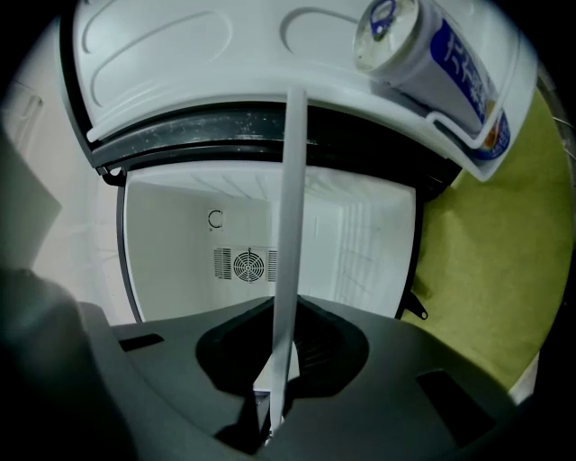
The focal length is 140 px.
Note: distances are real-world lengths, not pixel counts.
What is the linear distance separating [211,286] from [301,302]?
27.7 cm

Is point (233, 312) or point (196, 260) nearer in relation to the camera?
point (233, 312)

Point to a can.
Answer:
[433,55]

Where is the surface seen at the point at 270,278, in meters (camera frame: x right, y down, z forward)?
(-0.035, 0.114, 0.288)

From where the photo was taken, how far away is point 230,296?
0.28m

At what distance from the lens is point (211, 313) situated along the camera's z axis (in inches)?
2.65

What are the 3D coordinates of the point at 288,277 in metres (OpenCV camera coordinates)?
(0.001, 0.027, 0.070)

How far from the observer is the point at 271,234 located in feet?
0.90

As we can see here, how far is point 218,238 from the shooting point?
272 mm

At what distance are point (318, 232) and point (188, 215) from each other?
0.27 metres

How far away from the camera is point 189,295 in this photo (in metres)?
0.24

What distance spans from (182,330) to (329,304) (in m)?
0.09

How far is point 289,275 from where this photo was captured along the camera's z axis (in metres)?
0.07

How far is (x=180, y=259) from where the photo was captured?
0.742 feet

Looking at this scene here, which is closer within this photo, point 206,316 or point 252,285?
point 206,316

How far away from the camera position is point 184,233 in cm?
23.5

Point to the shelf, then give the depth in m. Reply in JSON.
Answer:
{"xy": [291, 199], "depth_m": 0.067}

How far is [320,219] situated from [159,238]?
0.30 metres
